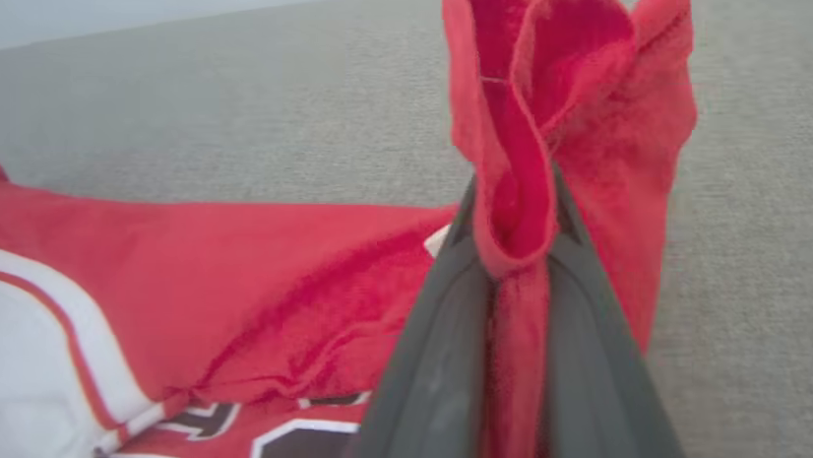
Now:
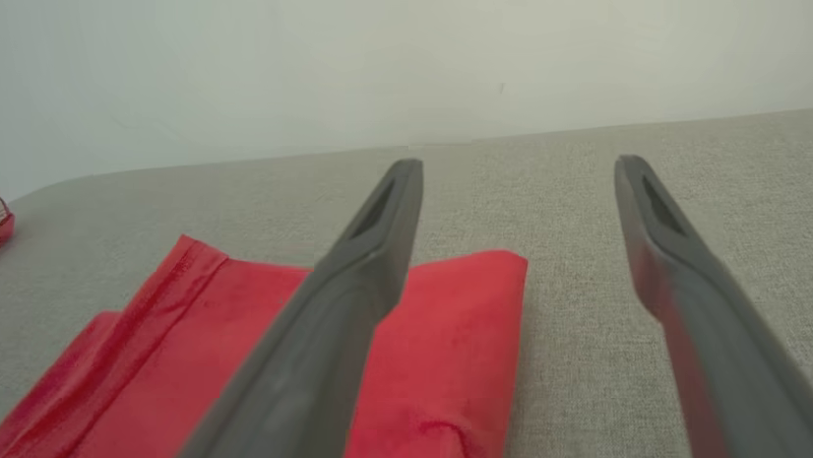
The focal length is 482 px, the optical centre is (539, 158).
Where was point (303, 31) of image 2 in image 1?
out of view
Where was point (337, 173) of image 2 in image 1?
[183, 44]
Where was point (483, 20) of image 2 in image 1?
out of view
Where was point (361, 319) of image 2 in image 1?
on the gripper
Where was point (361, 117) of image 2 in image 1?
out of view
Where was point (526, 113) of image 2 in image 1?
out of view
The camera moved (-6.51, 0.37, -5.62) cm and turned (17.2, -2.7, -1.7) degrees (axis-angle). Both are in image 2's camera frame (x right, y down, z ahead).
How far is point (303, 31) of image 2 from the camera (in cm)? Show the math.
Same point in image 1: out of view, so can't triangulate
Estimated depth ~ 60.4 cm
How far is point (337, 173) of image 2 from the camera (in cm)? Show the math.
Same point in image 1: (183, 44)
Lens distortion: too large to triangulate
Estimated depth ~ 42.9 cm
